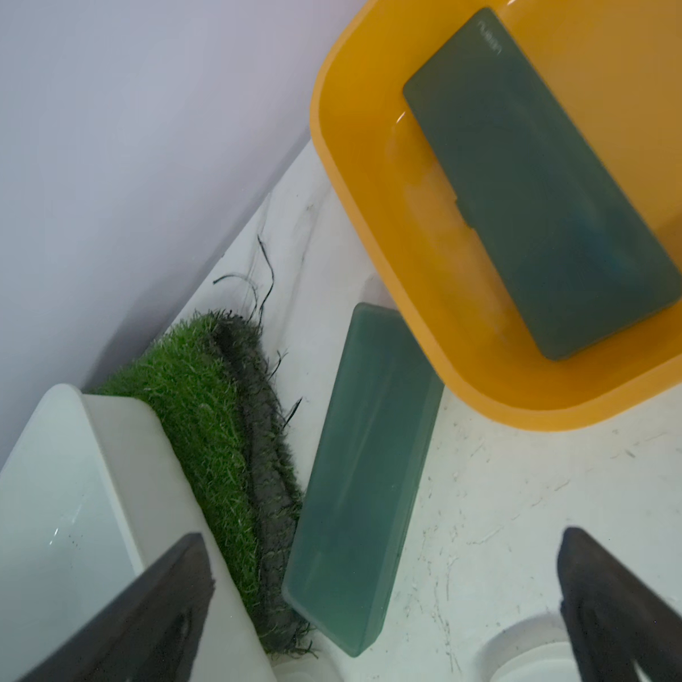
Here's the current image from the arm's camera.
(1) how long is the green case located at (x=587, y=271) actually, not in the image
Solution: 192 millimeters
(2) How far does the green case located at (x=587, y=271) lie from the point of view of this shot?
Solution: 187 millimeters
